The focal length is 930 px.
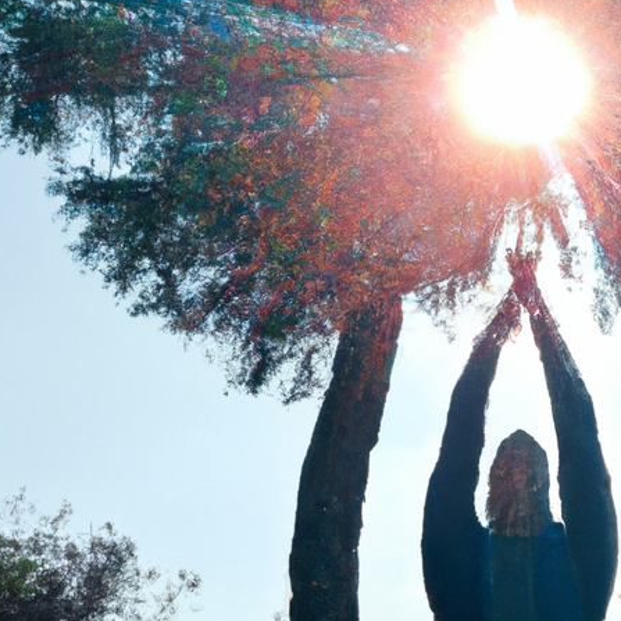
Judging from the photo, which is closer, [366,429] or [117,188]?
[366,429]

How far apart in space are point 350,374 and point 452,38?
8.19 feet

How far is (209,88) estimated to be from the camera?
7228mm

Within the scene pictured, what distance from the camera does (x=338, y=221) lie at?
677 cm

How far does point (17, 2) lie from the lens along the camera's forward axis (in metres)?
7.90

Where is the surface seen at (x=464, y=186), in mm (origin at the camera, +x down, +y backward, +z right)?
(-826, -6159, 1044)

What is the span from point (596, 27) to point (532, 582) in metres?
5.00

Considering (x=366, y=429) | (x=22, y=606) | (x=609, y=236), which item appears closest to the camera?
(x=366, y=429)

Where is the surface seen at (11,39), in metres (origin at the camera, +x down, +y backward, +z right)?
(-2.13, -7.97, -2.29)

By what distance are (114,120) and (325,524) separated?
3.76 m

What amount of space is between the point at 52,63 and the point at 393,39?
2.77m

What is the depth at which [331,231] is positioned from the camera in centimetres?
683

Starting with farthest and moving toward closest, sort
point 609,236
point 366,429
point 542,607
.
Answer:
point 609,236
point 366,429
point 542,607

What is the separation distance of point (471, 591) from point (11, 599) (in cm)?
1734

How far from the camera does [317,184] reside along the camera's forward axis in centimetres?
693

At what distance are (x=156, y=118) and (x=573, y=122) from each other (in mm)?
3233

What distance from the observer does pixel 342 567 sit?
19.7 feet

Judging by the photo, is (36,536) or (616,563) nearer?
(616,563)

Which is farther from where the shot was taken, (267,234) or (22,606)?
(22,606)

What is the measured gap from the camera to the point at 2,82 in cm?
803

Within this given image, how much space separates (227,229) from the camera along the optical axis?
7.32 metres

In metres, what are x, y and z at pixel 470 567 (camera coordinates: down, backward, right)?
(0.85, -2.99, 0.53)

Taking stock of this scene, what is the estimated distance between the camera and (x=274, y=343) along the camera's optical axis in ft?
25.3
